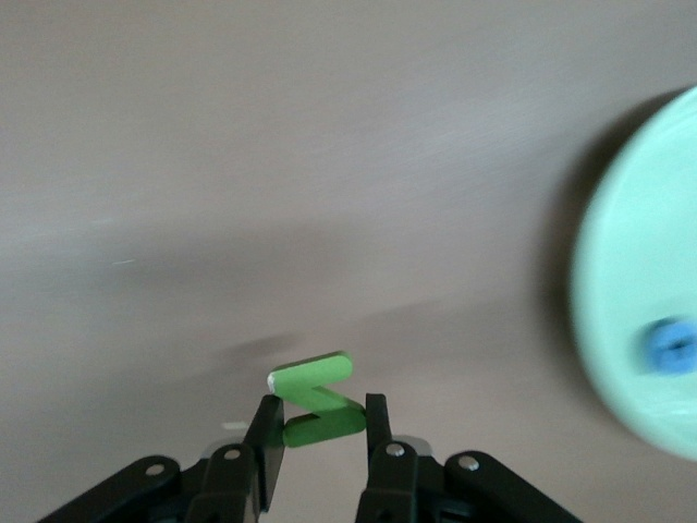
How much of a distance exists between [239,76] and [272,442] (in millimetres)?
163

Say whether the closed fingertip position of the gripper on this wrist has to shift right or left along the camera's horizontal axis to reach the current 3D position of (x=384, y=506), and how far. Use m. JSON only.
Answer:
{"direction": "right", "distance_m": 0.018}

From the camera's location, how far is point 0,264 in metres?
0.20

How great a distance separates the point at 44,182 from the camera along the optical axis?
0.20 meters

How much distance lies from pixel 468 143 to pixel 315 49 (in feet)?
0.29

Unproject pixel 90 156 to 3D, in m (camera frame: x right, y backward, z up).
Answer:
(-0.124, -0.200, 0.051)

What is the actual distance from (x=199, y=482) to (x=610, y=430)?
0.23 m

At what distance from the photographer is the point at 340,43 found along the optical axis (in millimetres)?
202

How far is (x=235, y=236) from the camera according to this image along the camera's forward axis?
20.9 cm

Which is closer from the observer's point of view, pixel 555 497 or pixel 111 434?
pixel 111 434

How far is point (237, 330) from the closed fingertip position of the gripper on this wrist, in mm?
74

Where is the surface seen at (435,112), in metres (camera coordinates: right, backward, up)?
(0.042, -0.209, 0.075)

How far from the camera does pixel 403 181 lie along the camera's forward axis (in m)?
0.21

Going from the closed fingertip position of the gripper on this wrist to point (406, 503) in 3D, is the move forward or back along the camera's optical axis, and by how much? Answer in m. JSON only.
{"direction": "back", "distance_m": 0.076}

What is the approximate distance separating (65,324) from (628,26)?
12.56 inches

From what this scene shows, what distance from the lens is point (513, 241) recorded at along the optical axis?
218 mm

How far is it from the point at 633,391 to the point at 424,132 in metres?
0.18

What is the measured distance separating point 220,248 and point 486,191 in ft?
0.45

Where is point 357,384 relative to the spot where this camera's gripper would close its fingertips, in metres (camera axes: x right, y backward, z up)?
(0.014, -0.058, -0.004)

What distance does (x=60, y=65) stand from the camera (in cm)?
19.5

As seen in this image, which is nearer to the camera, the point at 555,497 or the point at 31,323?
the point at 31,323

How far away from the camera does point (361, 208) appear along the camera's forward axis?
212 millimetres

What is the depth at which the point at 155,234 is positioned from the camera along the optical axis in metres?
0.21

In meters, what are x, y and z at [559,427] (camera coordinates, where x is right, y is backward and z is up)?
(0.116, -0.233, -0.092)

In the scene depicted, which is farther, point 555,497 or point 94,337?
point 555,497
